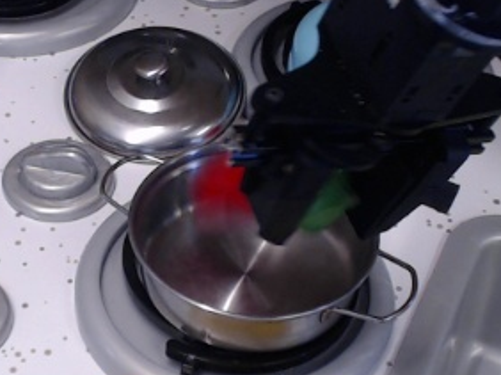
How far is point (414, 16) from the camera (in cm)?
31.0
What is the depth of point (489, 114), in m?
0.354
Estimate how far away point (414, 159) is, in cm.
37.0
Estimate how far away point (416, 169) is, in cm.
36.9
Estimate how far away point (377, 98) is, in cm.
32.9
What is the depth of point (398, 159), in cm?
38.3
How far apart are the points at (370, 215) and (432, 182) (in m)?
0.033
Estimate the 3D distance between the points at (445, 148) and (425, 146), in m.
0.007
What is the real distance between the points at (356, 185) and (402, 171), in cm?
2.8
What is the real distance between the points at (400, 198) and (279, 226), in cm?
4.7
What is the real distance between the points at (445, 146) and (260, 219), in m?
0.066
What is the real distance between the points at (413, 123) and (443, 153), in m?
0.029
